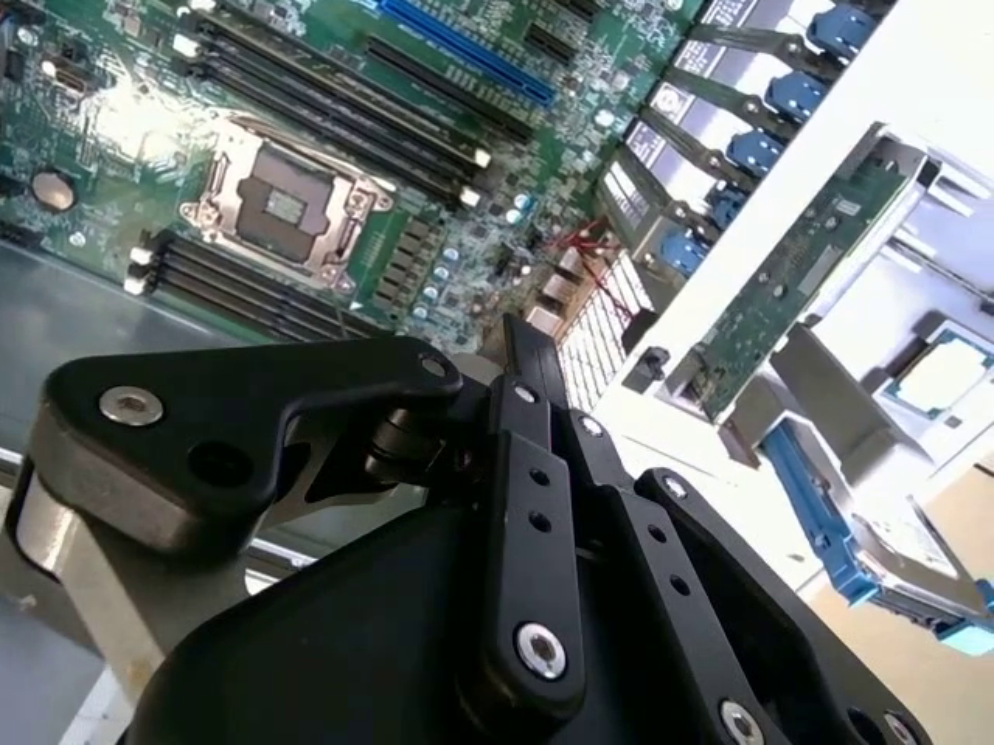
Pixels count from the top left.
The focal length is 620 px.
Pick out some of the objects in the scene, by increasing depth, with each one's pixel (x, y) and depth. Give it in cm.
1. blue plastic latch: [842, 31]; 18.2 cm
2. blue plastic latch: [795, 95]; 19.2 cm
3. blue plastic latch: [757, 152]; 20.0 cm
4. blue plastic latch: [726, 204]; 21.4 cm
5. blue plastic latch: [679, 252]; 22.0 cm
6. blue plastic latch: [831, 539]; 31.3 cm
7. green circuit board: [111, 129]; 31.3 cm
8. green circuit board: [749, 331]; 33.3 cm

